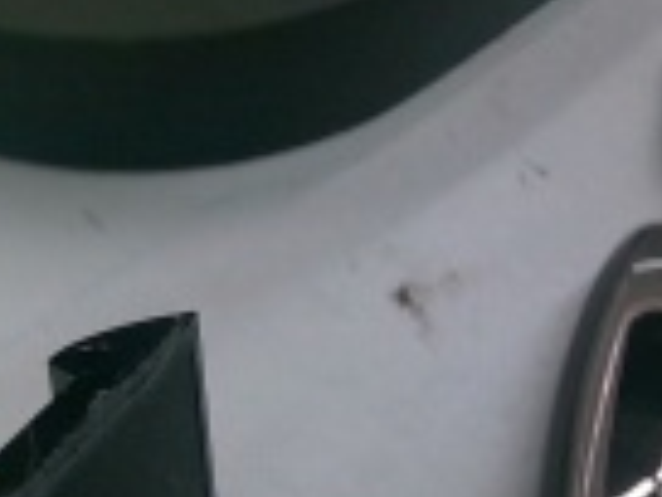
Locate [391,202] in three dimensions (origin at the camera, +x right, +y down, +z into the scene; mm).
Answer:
(12, -8, 198)

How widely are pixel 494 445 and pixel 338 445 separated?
0.080 ft

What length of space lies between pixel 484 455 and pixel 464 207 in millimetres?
53

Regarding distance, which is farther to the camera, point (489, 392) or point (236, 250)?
point (236, 250)

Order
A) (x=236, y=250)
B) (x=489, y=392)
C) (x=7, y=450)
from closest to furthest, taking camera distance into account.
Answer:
(x=7, y=450) < (x=489, y=392) < (x=236, y=250)

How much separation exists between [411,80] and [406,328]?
0.189ft

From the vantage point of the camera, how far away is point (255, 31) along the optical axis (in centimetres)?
18.4

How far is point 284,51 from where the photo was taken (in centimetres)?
18.9

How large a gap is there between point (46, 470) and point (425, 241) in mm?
123

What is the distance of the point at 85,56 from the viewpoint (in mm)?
184

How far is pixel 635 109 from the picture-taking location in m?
0.215

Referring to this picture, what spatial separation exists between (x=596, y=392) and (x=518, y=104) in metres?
0.084

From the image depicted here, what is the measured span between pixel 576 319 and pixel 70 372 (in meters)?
0.107

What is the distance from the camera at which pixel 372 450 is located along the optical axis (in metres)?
0.163

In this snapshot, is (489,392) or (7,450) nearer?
(7,450)

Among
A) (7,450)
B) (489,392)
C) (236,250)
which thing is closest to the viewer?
(7,450)

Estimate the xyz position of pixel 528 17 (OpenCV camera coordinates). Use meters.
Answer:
(0.044, -0.050, 0.234)

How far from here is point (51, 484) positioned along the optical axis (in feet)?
0.243

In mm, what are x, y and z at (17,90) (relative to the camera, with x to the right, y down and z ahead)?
(-52, -26, 192)

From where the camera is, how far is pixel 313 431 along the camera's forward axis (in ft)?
0.543

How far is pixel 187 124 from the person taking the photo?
0.195m

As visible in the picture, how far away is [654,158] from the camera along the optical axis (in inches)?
8.09
